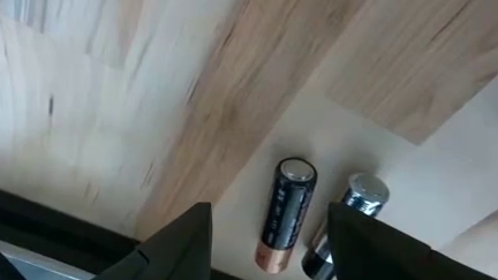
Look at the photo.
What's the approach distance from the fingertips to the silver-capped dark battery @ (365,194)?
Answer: 1.2cm
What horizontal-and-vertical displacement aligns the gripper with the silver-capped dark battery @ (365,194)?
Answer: 3.1cm right, 0.2cm up
